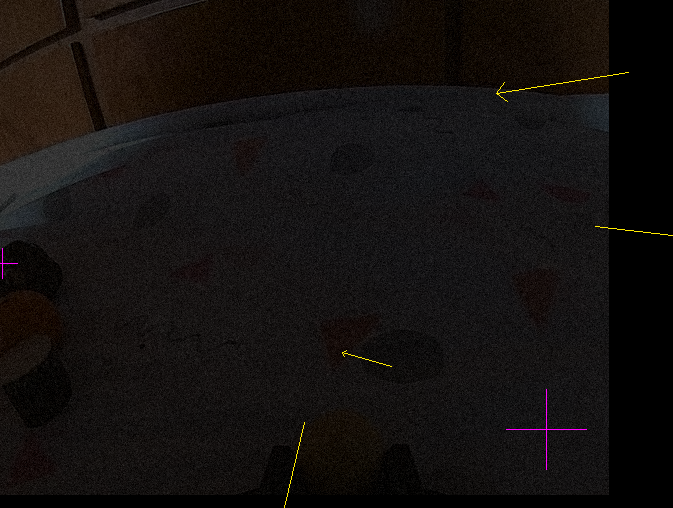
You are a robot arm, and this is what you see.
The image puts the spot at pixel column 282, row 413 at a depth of 5.3 inches.
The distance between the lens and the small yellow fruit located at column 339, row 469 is 3.9 inches.
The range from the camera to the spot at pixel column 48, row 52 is 15.4 inches.
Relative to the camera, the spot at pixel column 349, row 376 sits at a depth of 5.7 inches.
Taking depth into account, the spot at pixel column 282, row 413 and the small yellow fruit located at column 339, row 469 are 1.5 inches apart.
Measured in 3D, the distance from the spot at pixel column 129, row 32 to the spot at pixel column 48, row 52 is 4.1 inches.
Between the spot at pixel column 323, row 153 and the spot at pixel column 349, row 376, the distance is 7.3 inches.
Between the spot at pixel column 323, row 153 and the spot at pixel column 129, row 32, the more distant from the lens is the spot at pixel column 129, row 32.
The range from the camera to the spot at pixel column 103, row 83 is 16.4 inches.
